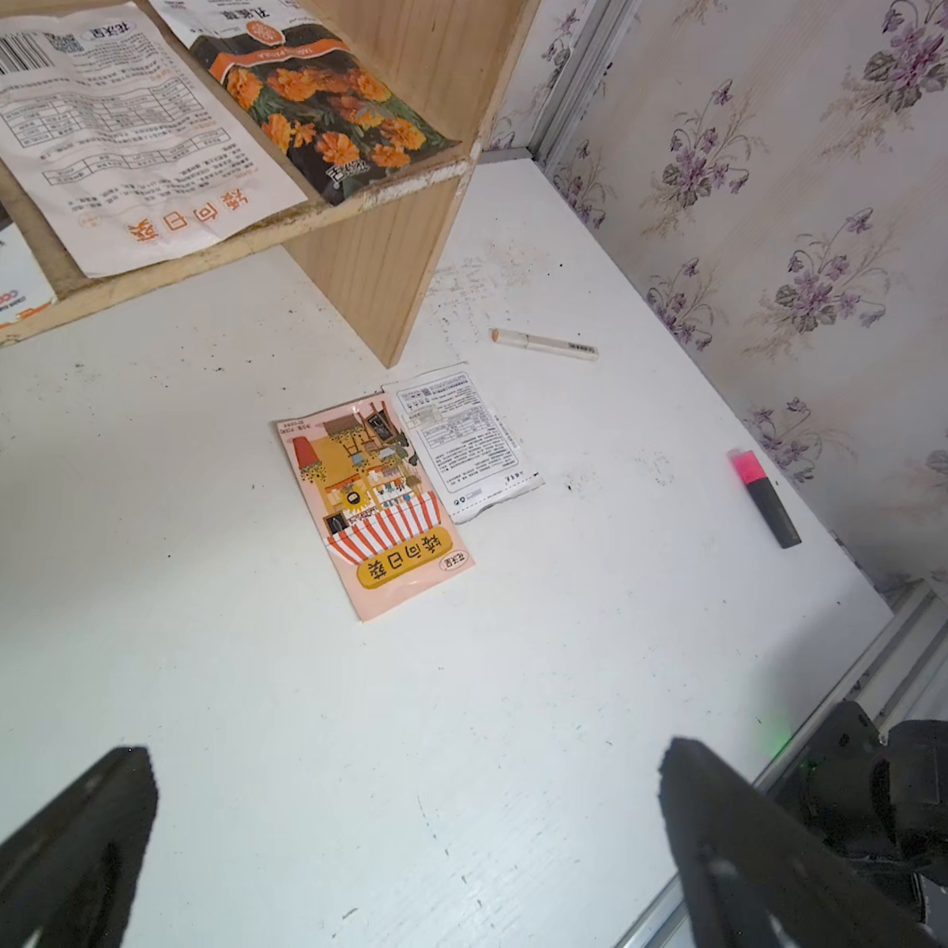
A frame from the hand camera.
1. How far ahead of your fingertips is the pink seed bag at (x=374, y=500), counting only the way the gripper faces?
A: 0.334 m
B: 0.215 m
A
2. What direction, left or right, puts the gripper in line with the pink seed bag?
A: left
B: right
A
